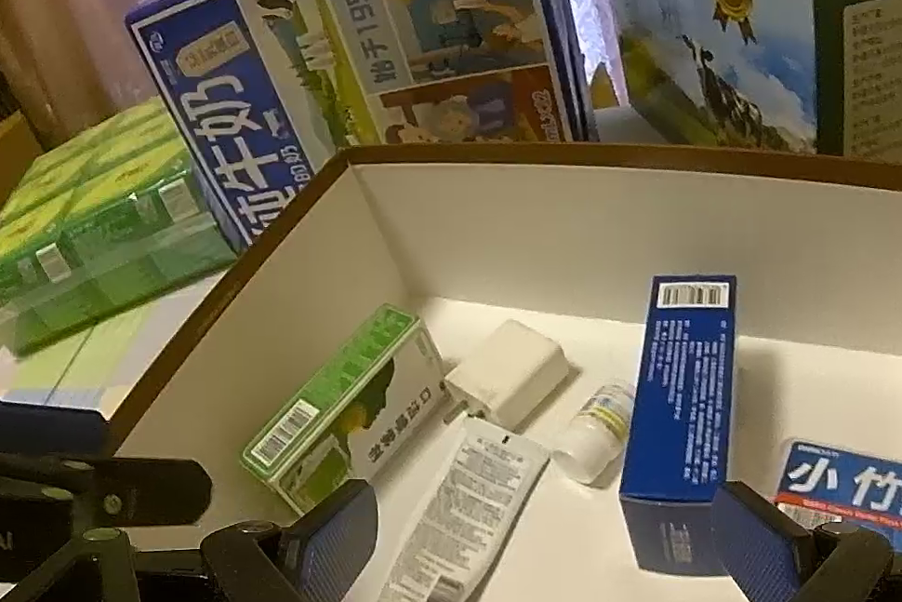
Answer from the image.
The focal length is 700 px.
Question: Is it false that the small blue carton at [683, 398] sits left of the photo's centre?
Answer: Yes.

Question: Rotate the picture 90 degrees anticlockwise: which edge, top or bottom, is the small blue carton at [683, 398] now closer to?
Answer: Top.

